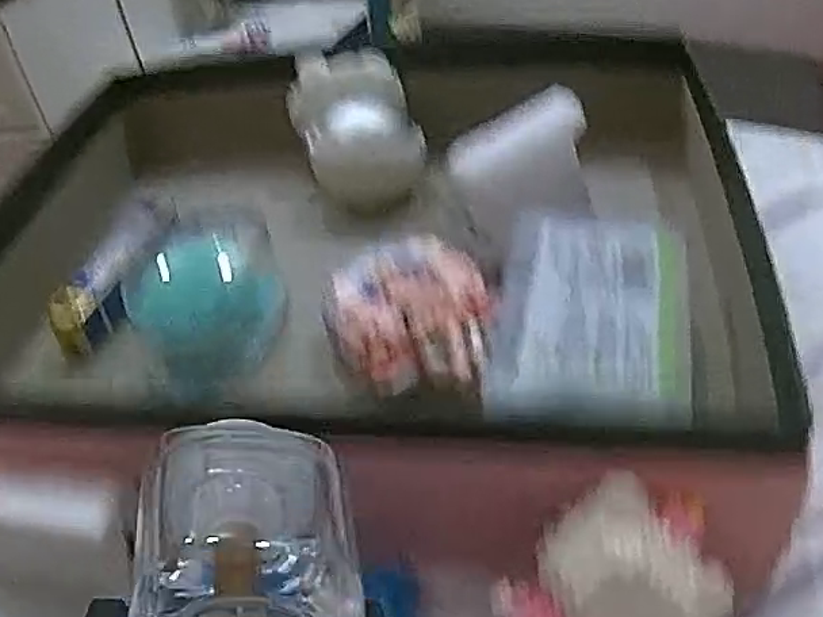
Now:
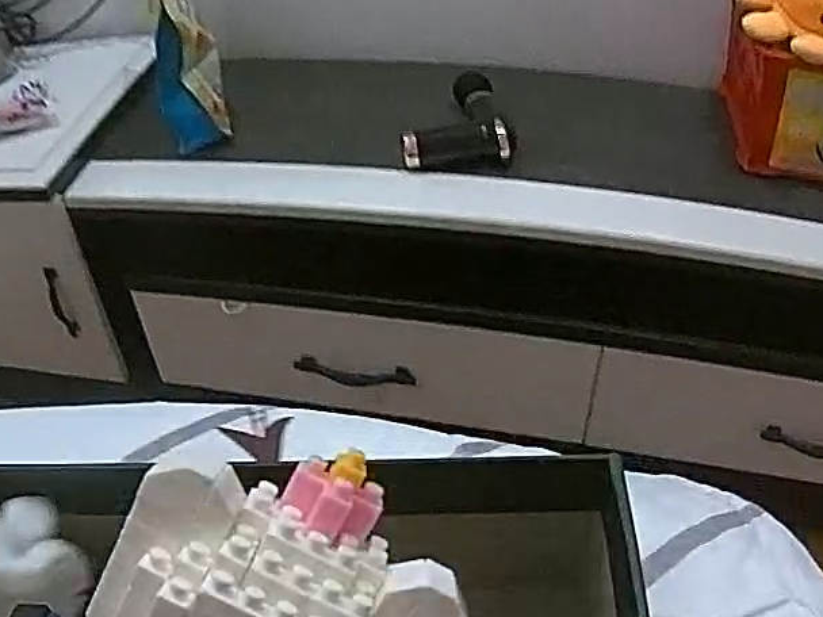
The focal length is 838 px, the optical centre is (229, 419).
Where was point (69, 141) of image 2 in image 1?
hidden
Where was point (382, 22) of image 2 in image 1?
out of view
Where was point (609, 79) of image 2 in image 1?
[745, 49]
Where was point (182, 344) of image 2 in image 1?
hidden
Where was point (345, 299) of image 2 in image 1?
hidden
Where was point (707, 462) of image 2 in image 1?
out of view
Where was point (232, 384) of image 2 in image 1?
hidden
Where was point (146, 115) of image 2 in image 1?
hidden
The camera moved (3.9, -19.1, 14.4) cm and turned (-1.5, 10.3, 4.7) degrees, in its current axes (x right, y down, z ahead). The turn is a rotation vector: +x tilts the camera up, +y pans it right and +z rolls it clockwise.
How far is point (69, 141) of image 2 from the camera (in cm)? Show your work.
Match in image 1: hidden, so can't triangulate
Depth by eye ≈ 99.1 cm
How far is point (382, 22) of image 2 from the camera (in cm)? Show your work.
Match in image 1: out of view, so can't triangulate
Depth by eye ≈ 102.8 cm
